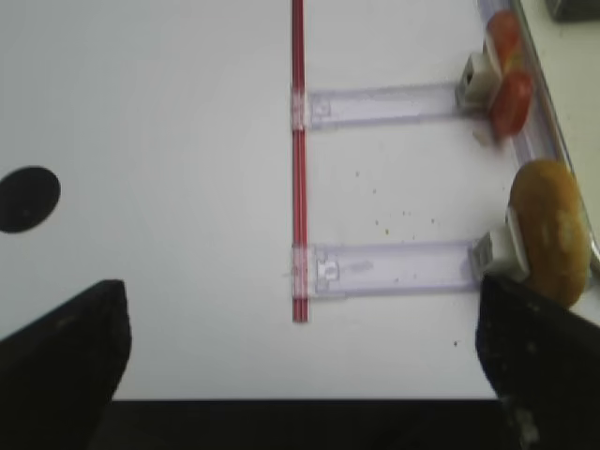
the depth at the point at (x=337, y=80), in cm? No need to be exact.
39
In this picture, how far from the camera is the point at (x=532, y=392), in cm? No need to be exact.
10
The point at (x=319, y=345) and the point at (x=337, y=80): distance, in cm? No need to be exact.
22
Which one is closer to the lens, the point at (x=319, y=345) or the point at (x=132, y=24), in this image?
point at (x=319, y=345)
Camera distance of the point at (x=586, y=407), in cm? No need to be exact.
8
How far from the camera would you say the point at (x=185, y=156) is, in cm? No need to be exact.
37
